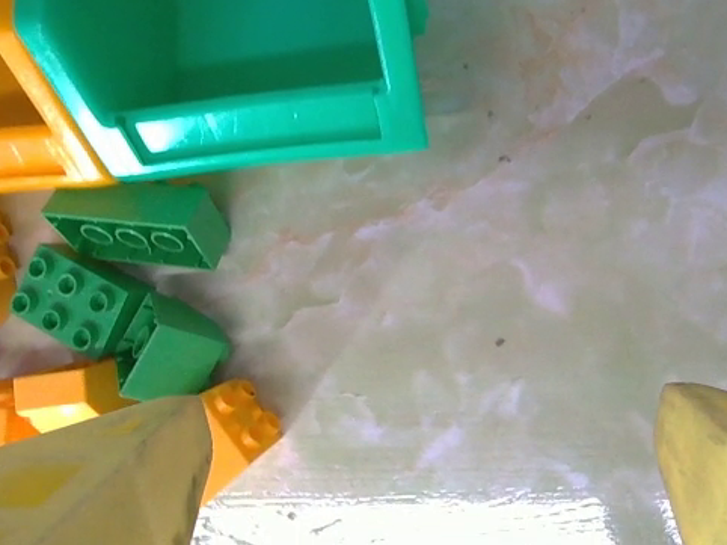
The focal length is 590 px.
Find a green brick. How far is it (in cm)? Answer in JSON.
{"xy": [172, 346], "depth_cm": 22.4}
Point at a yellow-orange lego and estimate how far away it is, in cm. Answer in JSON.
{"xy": [243, 429], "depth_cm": 21.9}
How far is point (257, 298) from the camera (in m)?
0.248
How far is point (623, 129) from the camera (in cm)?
23.0
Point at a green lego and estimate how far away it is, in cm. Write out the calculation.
Location: (150, 224)
Endpoints: (50, 221), (228, 227)
Apparent size = √((228 − 50)² + (227 − 221)²) = 178 px
True size ≈ 6.9 cm
Distance = focal length × true size / apparent size = 590 × 6.9 / 178 = 22.9 cm
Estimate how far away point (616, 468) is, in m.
0.218
